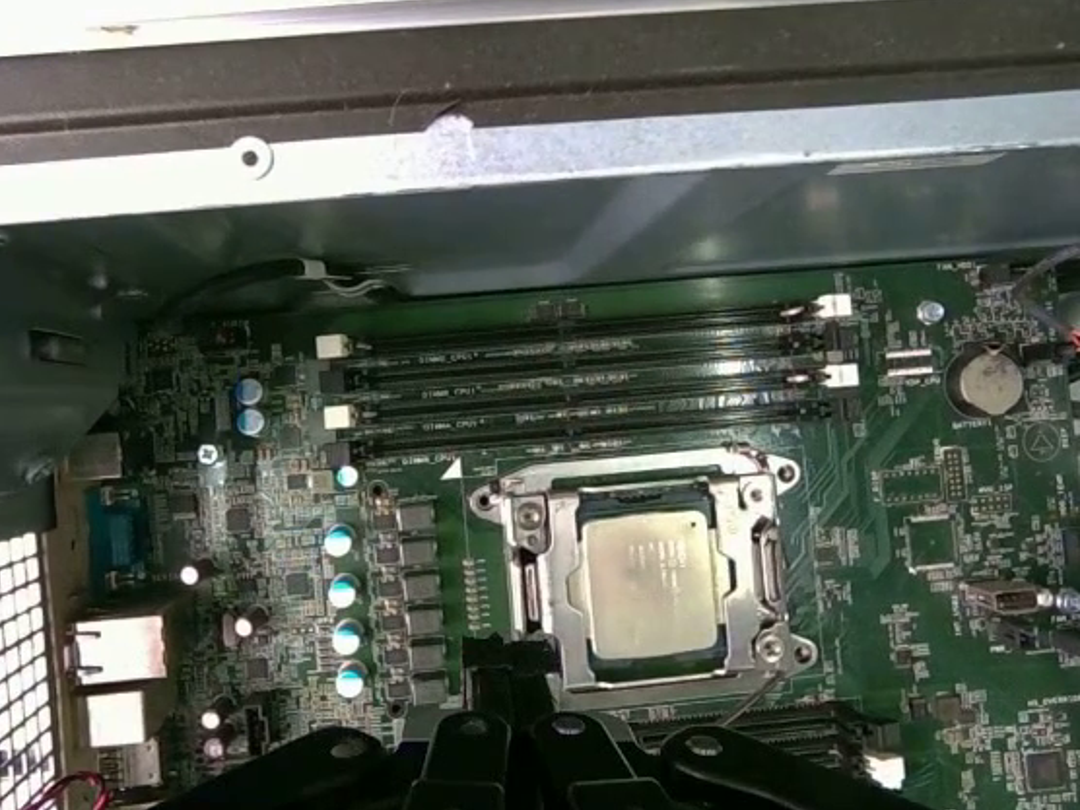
The round silver battery: how wide? I need it in centimetres. 2.1 cm.
Estimate the true distance between the round silver battery @ (987, 377) and the cpu cover @ (540, 564). I need it in centimetres. 15.1 cm.
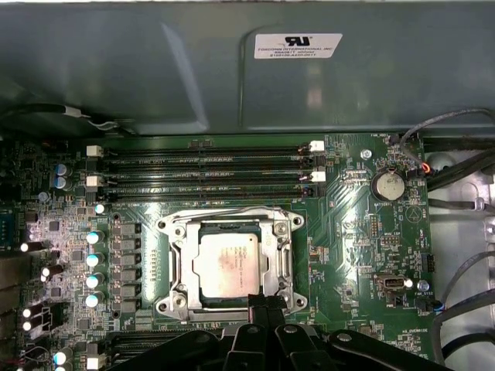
The round coin battery: how wide? I need it in centimetres. 2.3 cm.
Estimate the true distance between the round coin battery @ (388, 185) and the cpu cover @ (186, 270). I need it in centimetres. 15.1 cm.
